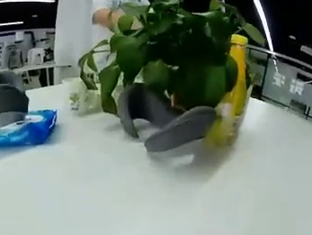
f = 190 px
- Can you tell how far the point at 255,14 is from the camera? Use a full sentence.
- The camera is separated from the point at 255,14 by 392.8 cm.
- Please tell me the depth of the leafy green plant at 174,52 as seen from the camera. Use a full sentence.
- The depth at the leafy green plant at 174,52 is 30.4 cm.
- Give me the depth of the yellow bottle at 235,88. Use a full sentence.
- The distance between the lens and the yellow bottle at 235,88 is 30.2 cm.
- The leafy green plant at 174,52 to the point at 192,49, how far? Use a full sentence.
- The Euclidean distance from the leafy green plant at 174,52 to the point at 192,49 measures 3.0 cm.
